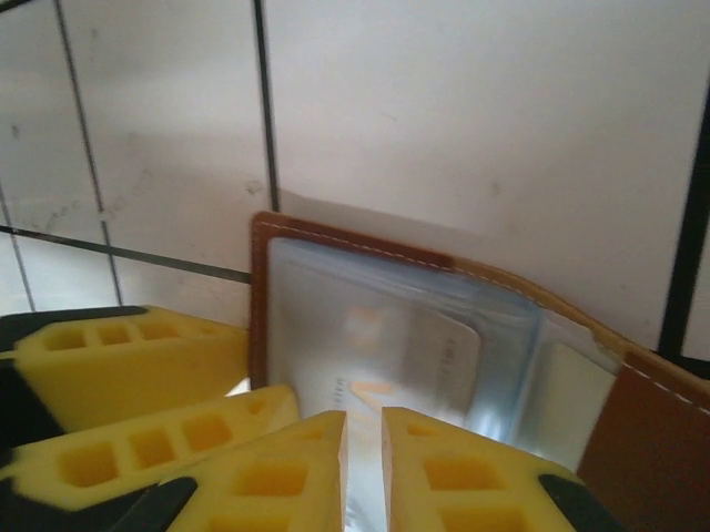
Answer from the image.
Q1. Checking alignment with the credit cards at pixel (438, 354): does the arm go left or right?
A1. right

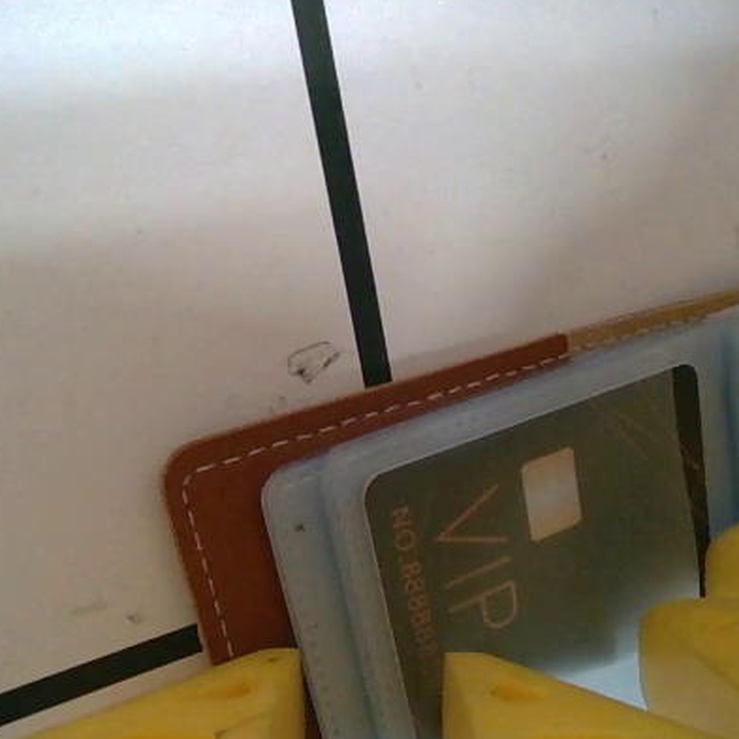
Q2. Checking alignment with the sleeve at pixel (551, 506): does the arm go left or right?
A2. right

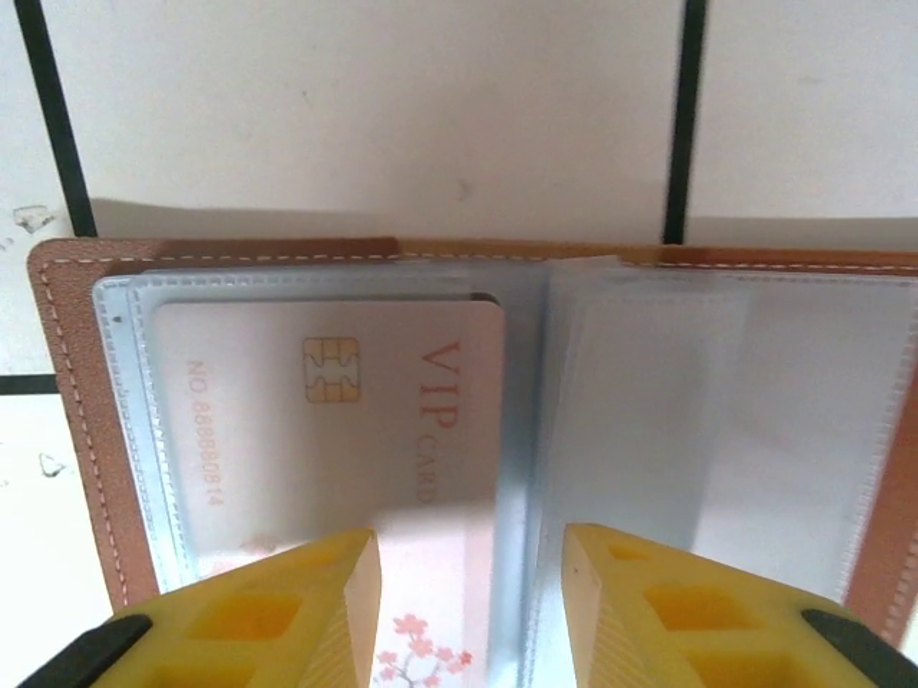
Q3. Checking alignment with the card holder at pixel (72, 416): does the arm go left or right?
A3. left

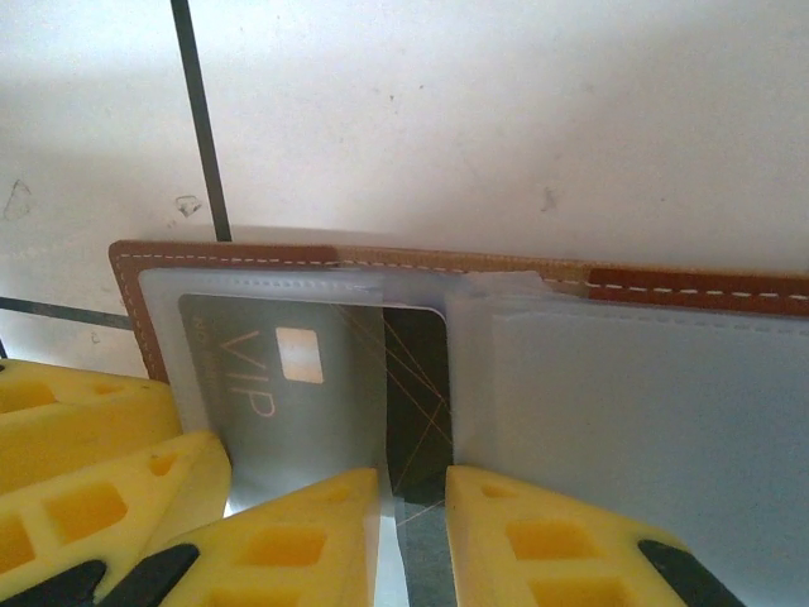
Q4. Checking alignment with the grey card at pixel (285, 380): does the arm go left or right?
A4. left

